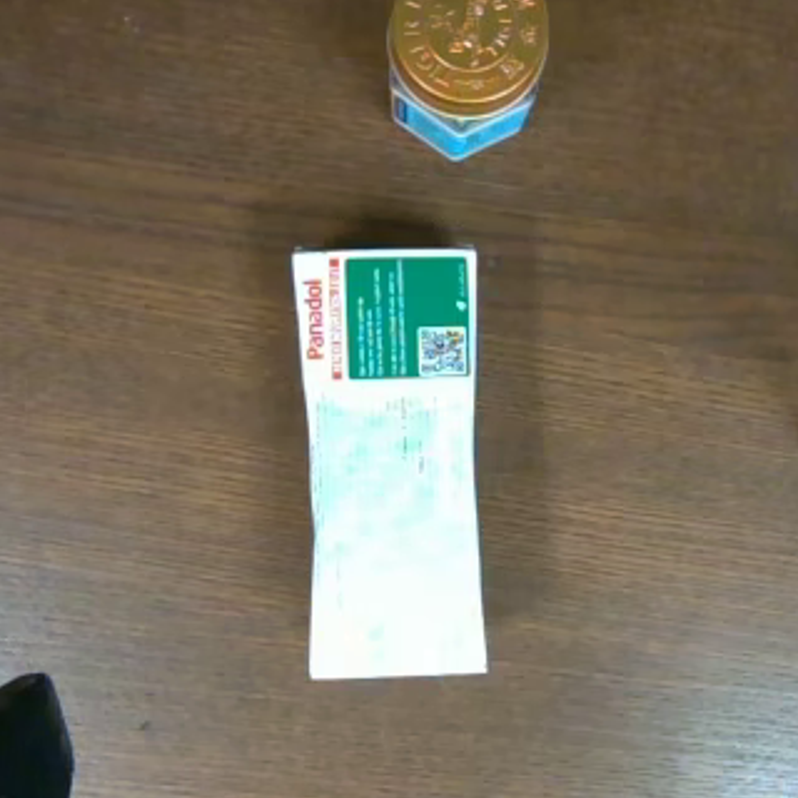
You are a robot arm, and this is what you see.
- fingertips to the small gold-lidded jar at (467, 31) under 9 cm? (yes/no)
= no
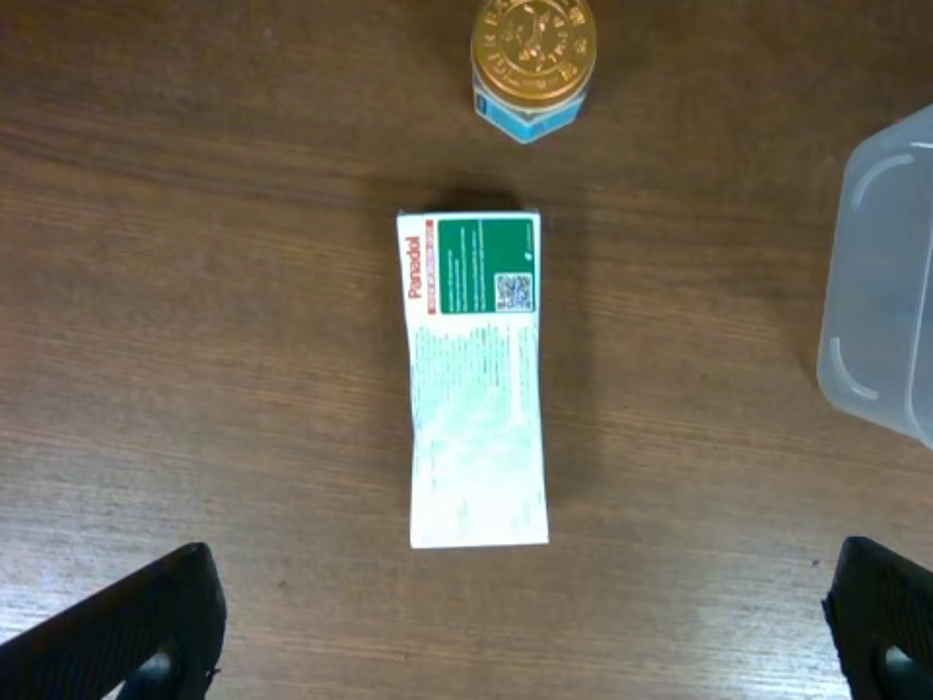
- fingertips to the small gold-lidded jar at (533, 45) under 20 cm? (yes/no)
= yes
